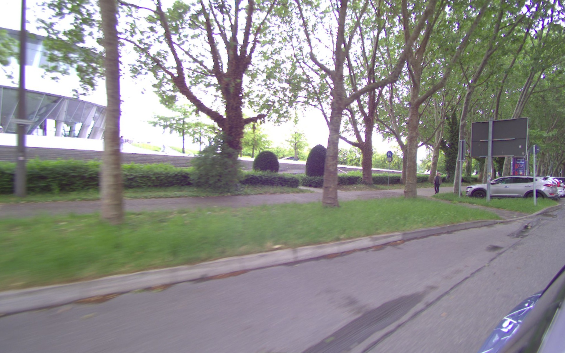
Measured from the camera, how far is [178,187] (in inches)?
572

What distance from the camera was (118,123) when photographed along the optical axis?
5.61m

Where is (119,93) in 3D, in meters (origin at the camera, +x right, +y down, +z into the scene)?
(-3.01, -1.45, 5.53)

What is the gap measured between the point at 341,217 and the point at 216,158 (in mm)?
8870

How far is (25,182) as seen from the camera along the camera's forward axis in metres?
10.6

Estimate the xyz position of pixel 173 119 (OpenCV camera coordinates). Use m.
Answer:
(-13.59, -6.67, 37.86)

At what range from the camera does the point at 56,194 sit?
10.9 m

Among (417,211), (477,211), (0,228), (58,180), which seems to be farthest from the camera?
(58,180)

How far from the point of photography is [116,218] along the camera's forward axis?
581 cm

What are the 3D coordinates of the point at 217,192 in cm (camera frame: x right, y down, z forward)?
(-297, 91, 1422)

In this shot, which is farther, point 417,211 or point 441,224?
point 417,211

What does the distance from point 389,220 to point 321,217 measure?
1.68m

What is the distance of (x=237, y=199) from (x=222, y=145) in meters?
3.80

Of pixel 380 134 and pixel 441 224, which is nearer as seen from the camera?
pixel 441 224

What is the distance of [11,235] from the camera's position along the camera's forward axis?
4492 millimetres

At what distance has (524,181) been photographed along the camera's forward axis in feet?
55.6

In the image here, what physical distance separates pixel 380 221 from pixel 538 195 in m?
15.2

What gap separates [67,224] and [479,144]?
743 inches

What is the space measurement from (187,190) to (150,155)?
13.9 m

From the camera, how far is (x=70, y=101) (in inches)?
2248

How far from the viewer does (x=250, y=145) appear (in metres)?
51.2

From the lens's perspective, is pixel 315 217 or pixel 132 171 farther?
pixel 132 171

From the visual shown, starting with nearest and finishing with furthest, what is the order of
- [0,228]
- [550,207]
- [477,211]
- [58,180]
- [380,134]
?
[0,228] < [477,211] < [58,180] < [550,207] < [380,134]
